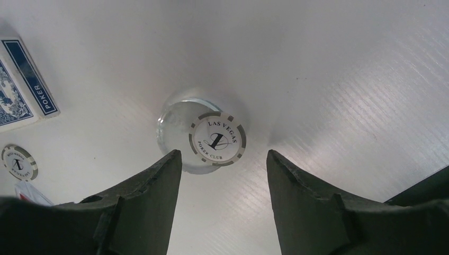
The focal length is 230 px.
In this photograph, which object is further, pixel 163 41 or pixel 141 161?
pixel 141 161

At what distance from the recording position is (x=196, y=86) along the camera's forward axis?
6.22 inches

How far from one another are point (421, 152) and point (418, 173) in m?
0.015

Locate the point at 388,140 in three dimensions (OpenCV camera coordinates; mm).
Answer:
(102, 8, 142)

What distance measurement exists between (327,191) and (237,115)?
0.088m

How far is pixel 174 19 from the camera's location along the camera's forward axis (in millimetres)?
146

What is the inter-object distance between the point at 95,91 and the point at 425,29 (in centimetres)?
21.7

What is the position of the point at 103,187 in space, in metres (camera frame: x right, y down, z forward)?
(-0.117, 0.057, 0.216)

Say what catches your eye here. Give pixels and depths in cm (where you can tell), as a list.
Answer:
- grey-and-white poker chip (217,139): 15.5 cm
- clear round disc (174,125)

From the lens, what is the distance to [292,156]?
161mm

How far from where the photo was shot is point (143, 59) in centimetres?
16.0

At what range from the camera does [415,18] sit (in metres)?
0.118

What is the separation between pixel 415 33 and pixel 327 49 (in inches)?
1.70

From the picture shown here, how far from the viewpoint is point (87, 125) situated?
0.632ft

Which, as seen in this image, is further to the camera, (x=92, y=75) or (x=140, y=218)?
(x=92, y=75)

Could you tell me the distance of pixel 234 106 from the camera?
0.157 m

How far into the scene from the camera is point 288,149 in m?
0.160

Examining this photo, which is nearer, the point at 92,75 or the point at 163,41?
the point at 163,41
